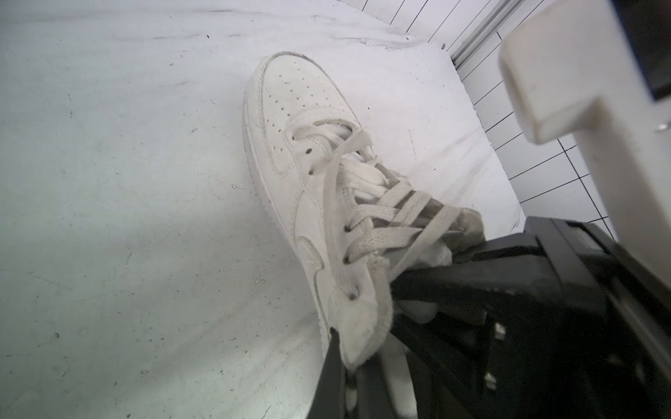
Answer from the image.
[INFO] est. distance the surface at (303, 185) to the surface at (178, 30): 24 centimetres
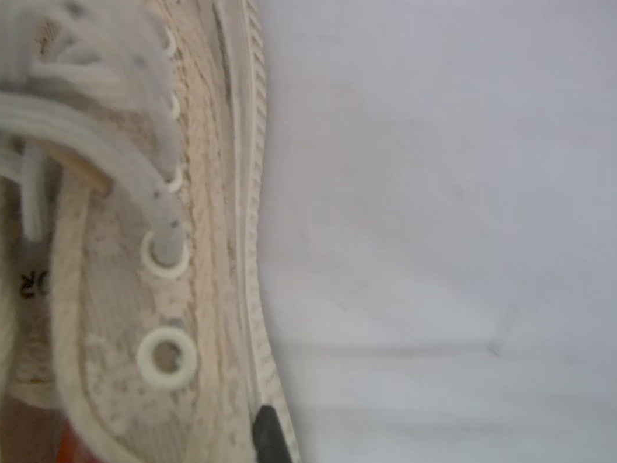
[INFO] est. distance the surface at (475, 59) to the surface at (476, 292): 7 centimetres
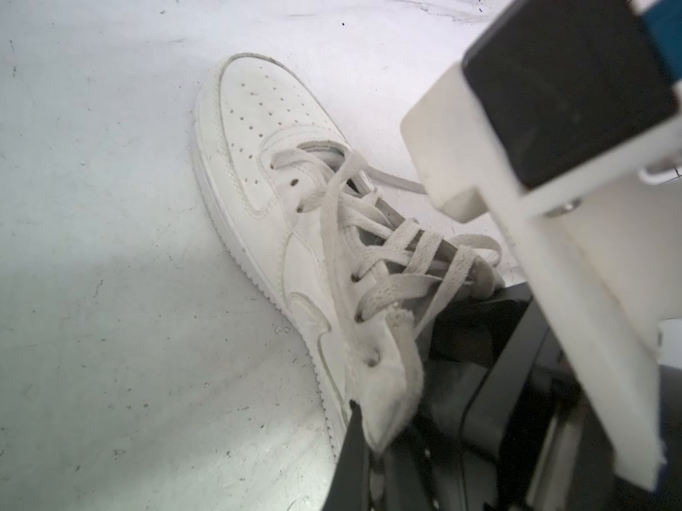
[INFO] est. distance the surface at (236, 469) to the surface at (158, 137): 17 centimetres
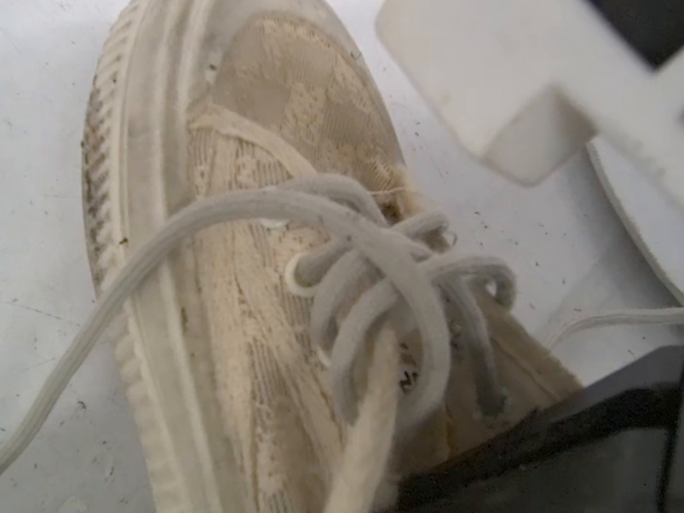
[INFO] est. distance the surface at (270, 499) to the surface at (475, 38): 7 centimetres
